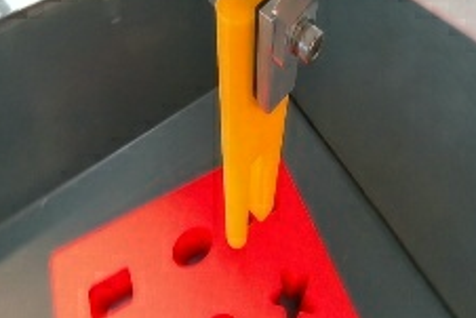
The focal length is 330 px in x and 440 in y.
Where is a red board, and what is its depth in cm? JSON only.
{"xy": [140, 297], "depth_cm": 27.7}
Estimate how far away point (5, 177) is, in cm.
34.1
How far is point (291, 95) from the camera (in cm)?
44.5
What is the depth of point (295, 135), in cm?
41.4
